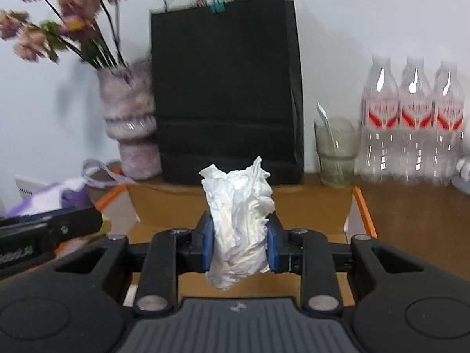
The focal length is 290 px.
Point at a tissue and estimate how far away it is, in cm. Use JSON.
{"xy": [241, 203], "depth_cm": 12.4}
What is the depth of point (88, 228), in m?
0.14
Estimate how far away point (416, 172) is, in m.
0.47
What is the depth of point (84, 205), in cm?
40.9
